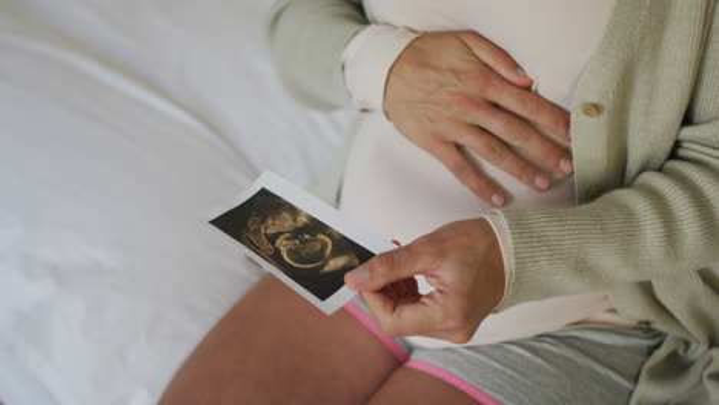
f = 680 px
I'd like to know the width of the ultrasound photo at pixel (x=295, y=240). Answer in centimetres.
roughly 6.5cm
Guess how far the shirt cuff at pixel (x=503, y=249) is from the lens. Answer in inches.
roughly 18.4in
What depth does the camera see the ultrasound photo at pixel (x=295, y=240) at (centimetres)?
roughly 53.2cm
